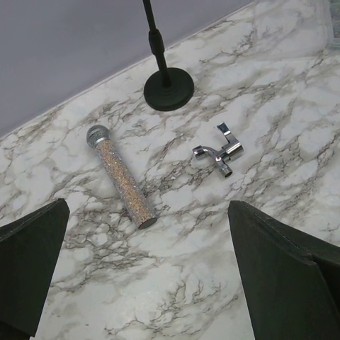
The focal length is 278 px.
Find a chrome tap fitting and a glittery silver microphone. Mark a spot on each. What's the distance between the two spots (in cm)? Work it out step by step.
Chrome tap fitting: pixel (218, 150), depth ≈ 52.6 cm
Glittery silver microphone: pixel (121, 178), depth ≈ 50.9 cm
Gap across the image ≈ 18.9 cm
Depth gap = 52.6 - 50.9 = 1.7 cm
Straight-line distance = sqrt(gap across the image^2 + depth gap^2) = sqrt(18.9^2 + 1.7^2) = 19.0 cm
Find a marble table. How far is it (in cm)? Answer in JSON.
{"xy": [273, 127], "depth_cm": 52.2}
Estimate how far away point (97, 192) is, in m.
0.55
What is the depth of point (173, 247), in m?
0.47
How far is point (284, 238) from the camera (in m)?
0.09
